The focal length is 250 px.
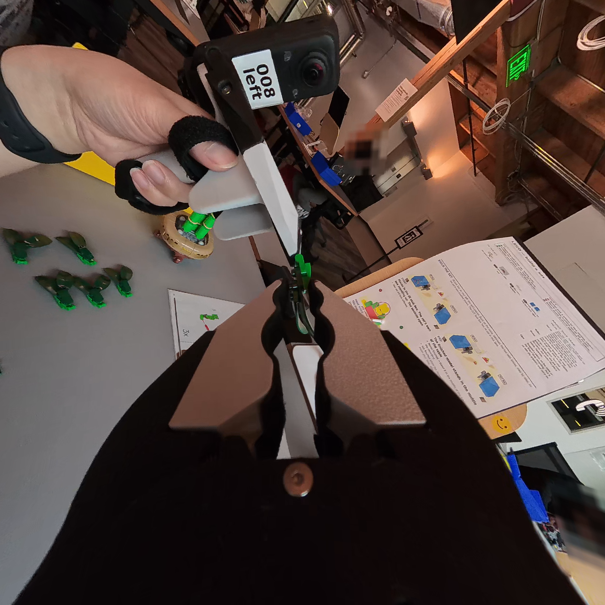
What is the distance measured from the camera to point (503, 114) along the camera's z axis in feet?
12.113

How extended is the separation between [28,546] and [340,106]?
9.001 ft

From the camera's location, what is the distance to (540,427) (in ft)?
10.807

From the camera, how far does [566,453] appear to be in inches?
126.19

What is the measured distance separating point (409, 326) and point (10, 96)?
20.92 inches

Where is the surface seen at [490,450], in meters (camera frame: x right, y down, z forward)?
(0.043, 0.034, 0.058)

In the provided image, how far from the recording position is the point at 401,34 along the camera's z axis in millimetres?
4994

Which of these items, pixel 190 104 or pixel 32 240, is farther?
pixel 32 240

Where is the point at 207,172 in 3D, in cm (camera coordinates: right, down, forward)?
(-6.0, -8.2, 15.9)

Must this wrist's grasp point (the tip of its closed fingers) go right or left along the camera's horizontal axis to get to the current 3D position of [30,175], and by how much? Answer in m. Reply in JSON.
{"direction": "left", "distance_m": 0.380}

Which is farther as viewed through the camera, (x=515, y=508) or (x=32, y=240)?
(x=32, y=240)

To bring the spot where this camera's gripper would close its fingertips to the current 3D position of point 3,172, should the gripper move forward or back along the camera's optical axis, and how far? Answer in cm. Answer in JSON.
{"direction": "forward", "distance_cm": 3.6}

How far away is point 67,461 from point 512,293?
666 mm

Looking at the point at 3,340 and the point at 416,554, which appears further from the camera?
the point at 3,340

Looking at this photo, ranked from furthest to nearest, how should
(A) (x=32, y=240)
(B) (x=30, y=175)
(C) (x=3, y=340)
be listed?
1. (B) (x=30, y=175)
2. (A) (x=32, y=240)
3. (C) (x=3, y=340)

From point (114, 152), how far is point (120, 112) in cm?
3.5

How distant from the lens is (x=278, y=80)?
202 millimetres

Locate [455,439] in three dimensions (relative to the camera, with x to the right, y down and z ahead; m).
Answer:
(0.036, 0.033, 0.060)

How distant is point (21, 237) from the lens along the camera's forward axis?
1.001 ft

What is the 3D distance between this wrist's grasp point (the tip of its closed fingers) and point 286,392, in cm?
40.4

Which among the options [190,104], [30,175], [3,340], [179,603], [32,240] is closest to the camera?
[179,603]

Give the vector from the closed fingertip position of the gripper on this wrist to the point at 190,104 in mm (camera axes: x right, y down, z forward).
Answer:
(-75, -122, 20)

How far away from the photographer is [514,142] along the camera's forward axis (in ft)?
13.927

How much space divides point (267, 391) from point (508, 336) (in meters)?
0.505

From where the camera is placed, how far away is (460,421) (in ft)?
0.212

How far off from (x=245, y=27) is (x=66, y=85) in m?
5.689

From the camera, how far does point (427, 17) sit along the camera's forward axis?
3.410 meters
